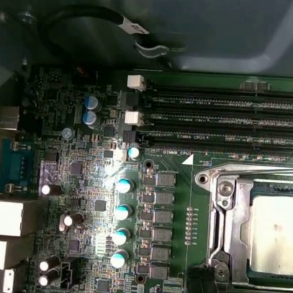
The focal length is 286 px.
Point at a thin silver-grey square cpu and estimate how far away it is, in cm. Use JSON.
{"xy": [285, 234], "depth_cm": 15.3}
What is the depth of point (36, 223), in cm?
15.8
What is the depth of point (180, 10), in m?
0.119
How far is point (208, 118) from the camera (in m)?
0.166
